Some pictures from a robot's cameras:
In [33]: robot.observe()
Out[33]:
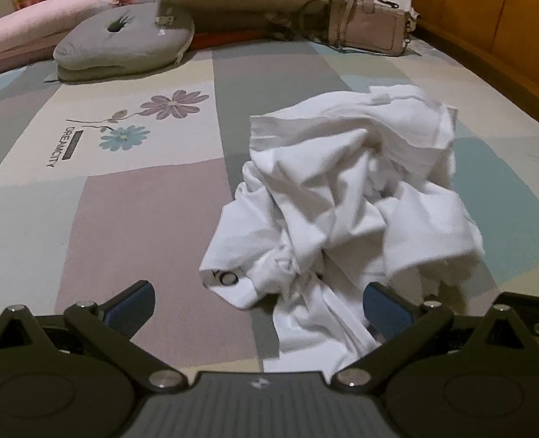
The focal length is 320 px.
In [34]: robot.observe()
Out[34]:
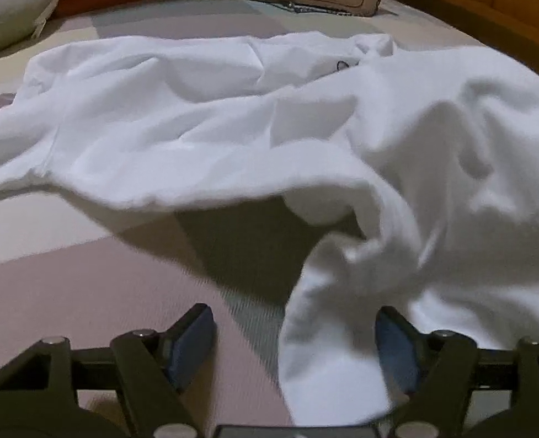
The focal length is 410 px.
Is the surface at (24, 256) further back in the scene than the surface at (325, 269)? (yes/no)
Yes
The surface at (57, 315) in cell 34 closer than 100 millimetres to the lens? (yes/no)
No
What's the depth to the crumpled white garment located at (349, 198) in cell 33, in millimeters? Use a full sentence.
The crumpled white garment located at (349, 198) in cell 33 has a depth from the camera of 190 millimetres.
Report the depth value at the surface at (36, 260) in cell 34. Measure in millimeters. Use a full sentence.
The distance between the lens and the surface at (36, 260) in cell 34 is 174 millimetres.
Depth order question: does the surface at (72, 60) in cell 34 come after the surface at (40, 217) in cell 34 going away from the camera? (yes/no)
Yes
